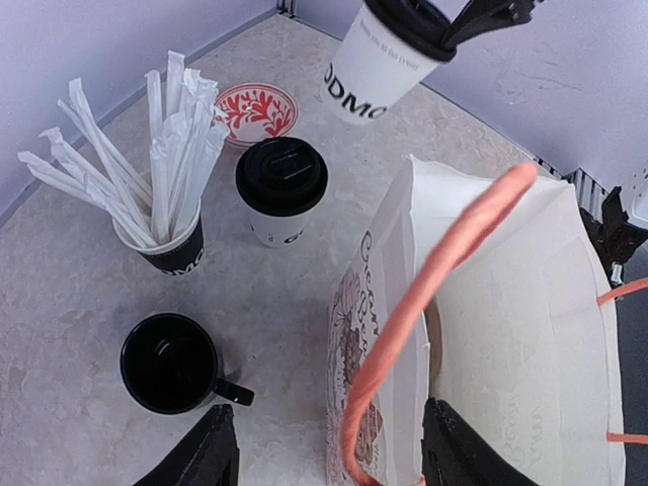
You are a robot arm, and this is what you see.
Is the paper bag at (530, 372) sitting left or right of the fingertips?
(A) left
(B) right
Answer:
(B) right
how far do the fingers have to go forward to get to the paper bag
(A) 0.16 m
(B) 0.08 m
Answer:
(B) 0.08 m
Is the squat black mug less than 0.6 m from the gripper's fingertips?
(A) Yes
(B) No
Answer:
(A) Yes
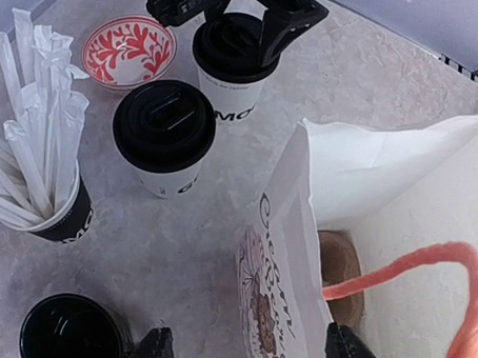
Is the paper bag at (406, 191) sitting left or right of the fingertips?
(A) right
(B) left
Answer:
(A) right
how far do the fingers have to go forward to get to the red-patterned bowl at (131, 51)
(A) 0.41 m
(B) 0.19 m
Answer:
(A) 0.41 m
